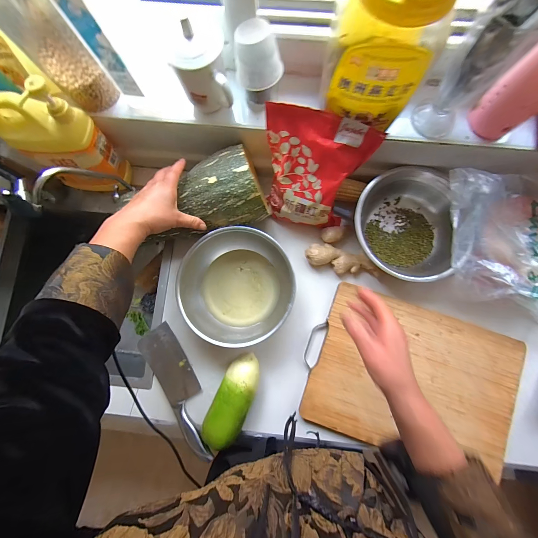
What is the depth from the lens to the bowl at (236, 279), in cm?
52.1
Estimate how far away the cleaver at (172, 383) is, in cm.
52.6
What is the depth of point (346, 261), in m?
0.535
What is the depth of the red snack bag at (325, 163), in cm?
48.4
